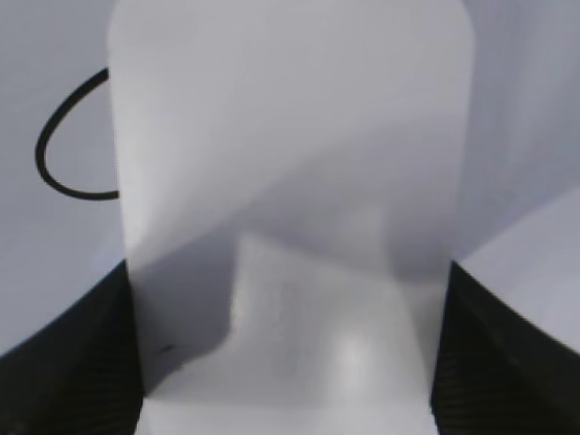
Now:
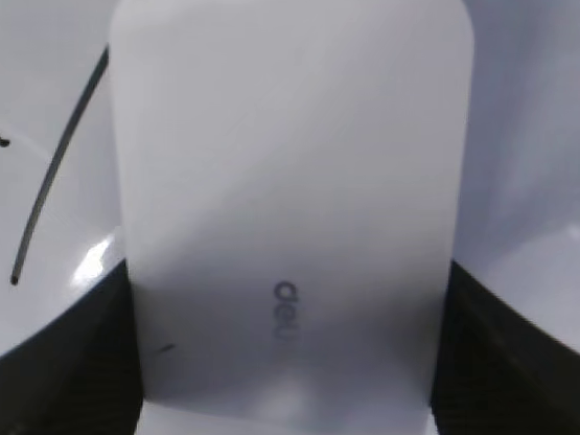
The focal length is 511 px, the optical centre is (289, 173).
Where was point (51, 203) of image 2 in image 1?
out of view
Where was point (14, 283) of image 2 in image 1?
out of view
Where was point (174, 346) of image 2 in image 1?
moved
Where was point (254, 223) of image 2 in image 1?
out of view
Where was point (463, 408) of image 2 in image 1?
on the gripper
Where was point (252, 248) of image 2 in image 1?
out of view
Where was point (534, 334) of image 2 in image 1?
on the gripper
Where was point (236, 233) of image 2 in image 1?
out of view
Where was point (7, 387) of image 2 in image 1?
on the gripper
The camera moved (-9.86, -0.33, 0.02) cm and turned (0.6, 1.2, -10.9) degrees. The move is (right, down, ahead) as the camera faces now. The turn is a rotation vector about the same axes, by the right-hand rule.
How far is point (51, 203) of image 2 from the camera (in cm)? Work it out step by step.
Match in image 1: out of view, so can't triangulate
Estimated depth ~ 15.1 cm
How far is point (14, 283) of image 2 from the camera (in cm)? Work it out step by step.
Match in image 1: out of view, so can't triangulate
Estimated depth ~ 16.3 cm
